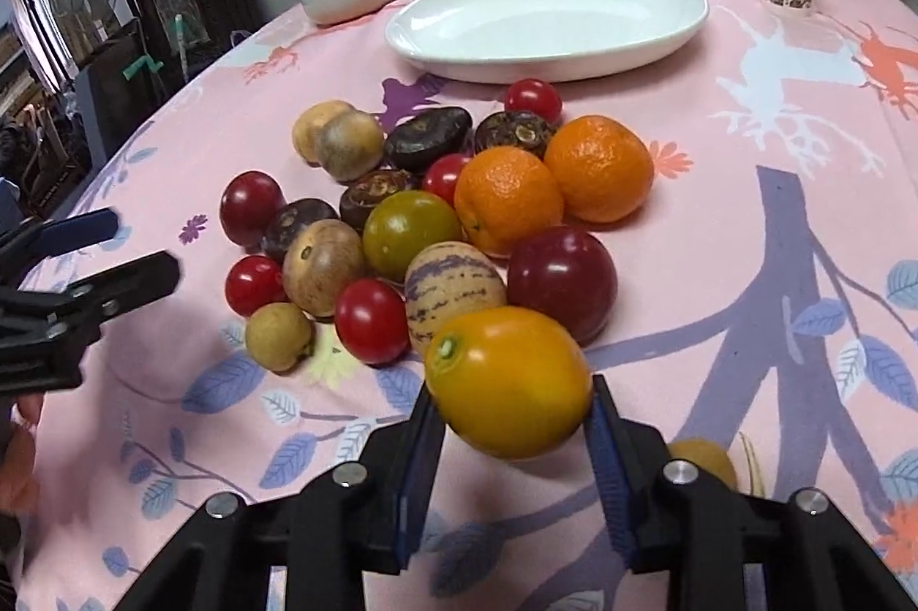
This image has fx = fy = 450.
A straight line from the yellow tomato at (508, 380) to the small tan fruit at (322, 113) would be 23.0 cm long.
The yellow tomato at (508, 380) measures 3.6 cm across.
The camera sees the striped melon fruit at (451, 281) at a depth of 13.8 cm.
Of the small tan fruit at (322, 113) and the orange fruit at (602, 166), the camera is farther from the small tan fruit.
